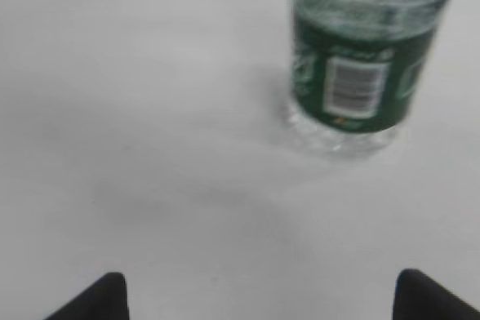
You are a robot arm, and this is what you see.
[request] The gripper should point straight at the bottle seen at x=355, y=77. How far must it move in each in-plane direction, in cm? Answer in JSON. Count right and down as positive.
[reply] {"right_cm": 4.6, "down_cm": -5.4}
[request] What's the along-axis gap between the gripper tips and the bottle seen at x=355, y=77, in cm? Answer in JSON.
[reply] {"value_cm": 9.8}
